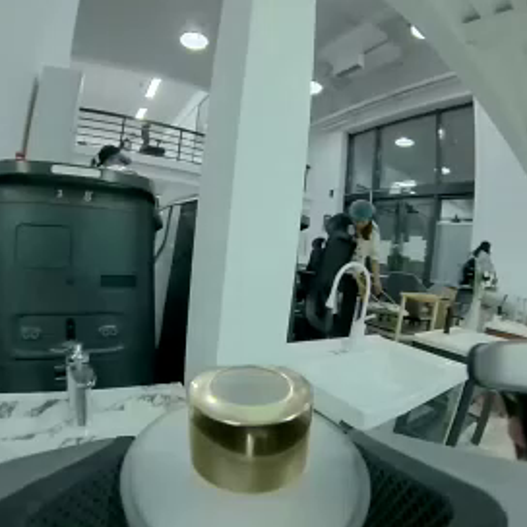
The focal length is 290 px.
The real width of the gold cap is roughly 0.029 m.
